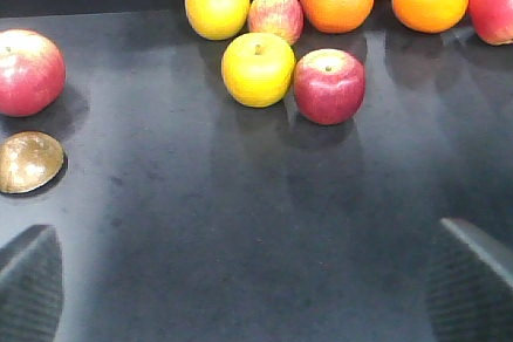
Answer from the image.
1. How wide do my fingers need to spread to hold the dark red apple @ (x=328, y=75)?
Roughly 7.3 cm
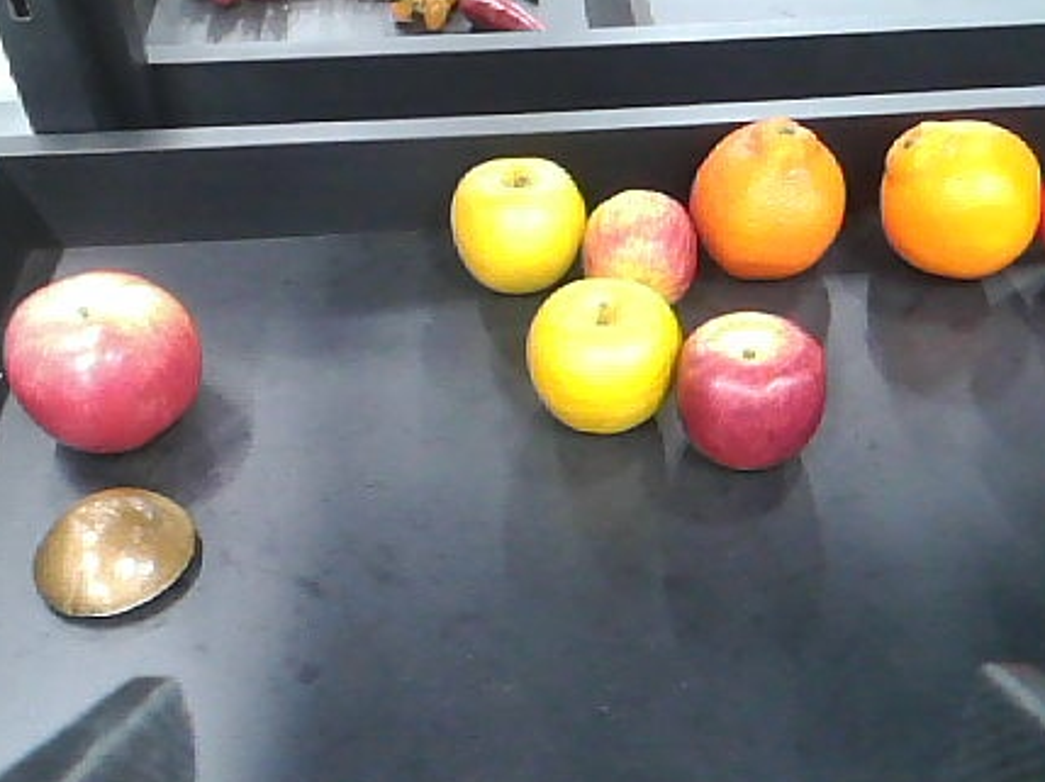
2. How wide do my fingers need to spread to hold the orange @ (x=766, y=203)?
Roughly 9.0 cm
